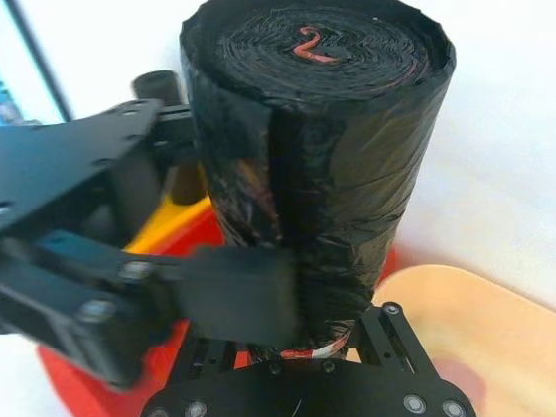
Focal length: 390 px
(1) Which of pixel [484, 325] and pixel [83, 414] is at the greater distance from the camera?
Solution: pixel [484, 325]
(2) Which of pixel [47, 101] and pixel [43, 201] is at the greater distance from the camera?
Solution: pixel [47, 101]
(3) Which of pixel [524, 21] and pixel [485, 158] is at the greater distance from the camera?
Solution: pixel [485, 158]
(4) So how far away from us is pixel [142, 27] in this picture, in millimeters?
Solution: ~450 millimeters
(5) How far apart are pixel [485, 158] and pixel [524, 21] in real space, point to point, in millimeters?
Solution: ~85 millimeters
